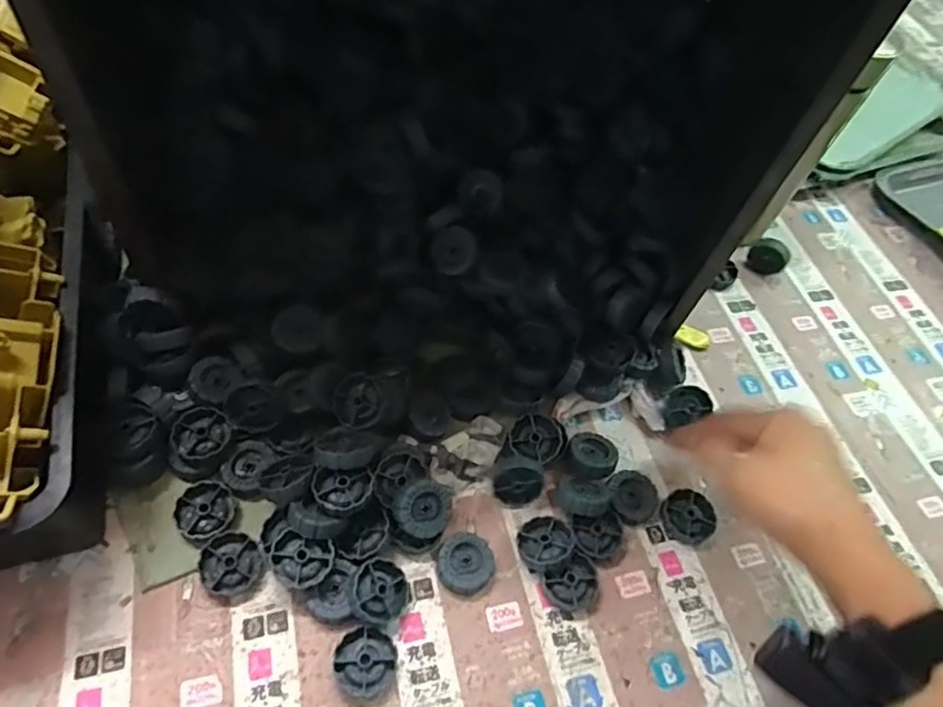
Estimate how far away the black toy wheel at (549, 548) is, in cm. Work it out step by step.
Edge pixels: (516, 545), (575, 545)
Physical size: about 4.1 cm
Size in the image = 575 - 516 = 59 px
Focal length: about 600 px
Distance = focal length * physical size / size in the image = 600 * 4.1 / 59 = 41.7 cm
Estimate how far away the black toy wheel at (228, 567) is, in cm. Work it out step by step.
Edge pixels: (230, 531), (230, 603)
Physical size: about 4.7 cm
Size in the image = 603 - 531 = 72 px
Distance = focal length * physical size / size in the image = 600 * 4.7 / 72 = 39.2 cm
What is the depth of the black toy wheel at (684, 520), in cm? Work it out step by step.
Edge pixels: (659, 517), (716, 517)
Physical size: about 4.3 cm
Size in the image = 716 - 659 = 57 px
Distance = focal length * physical size / size in the image = 600 * 4.3 / 57 = 45.3 cm
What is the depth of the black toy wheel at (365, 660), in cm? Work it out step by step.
Edge pixels: (363, 626), (363, 704)
Physical size: about 4.8 cm
Size in the image = 704 - 626 = 78 px
Distance = focal length * physical size / size in the image = 600 * 4.8 / 78 = 36.9 cm
